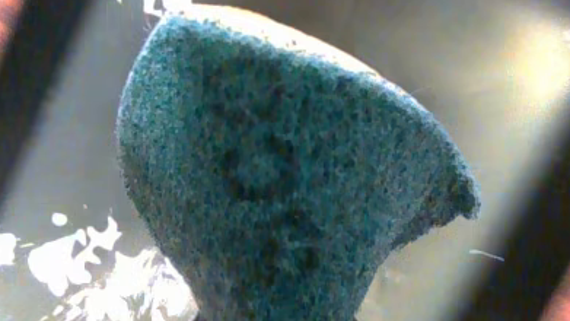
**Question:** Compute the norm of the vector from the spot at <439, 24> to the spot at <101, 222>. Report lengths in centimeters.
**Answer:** Around 14.0 centimeters.

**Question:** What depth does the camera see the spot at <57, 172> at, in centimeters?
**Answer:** 16.2 centimeters from the camera.

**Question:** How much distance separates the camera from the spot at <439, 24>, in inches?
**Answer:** I'd say 6.6 inches.

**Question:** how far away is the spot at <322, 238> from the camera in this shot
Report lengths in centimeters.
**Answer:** Roughly 6.5 centimeters from the viewpoint.

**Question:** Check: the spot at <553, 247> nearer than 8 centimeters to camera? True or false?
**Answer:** False

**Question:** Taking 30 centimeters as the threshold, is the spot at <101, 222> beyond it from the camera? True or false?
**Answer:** False

